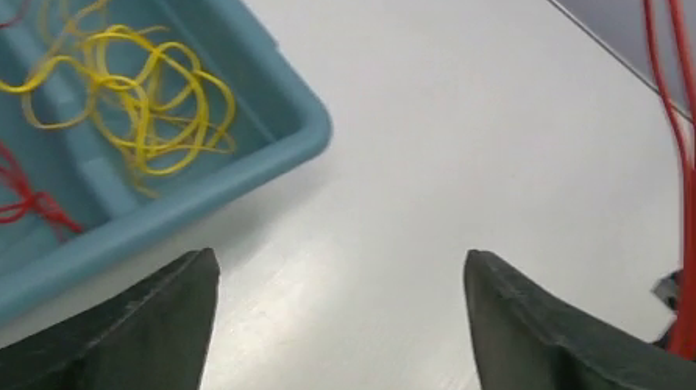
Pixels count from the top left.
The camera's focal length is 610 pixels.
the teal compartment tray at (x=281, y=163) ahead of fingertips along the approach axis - 168 mm.
